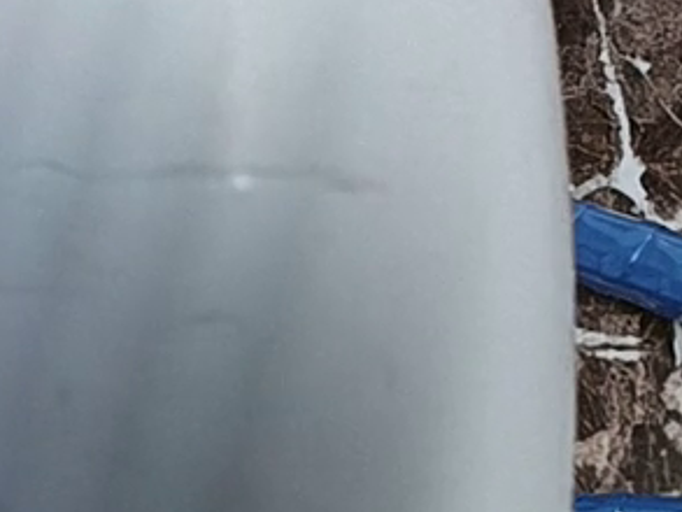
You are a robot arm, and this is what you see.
the point at x=627, y=340 depth value (centimeters) ... 25.3
the point at x=613, y=145 depth estimate (centimeters) ... 29.4
camera-to-point at x=576, y=117 distance (centimeters) ... 30.5
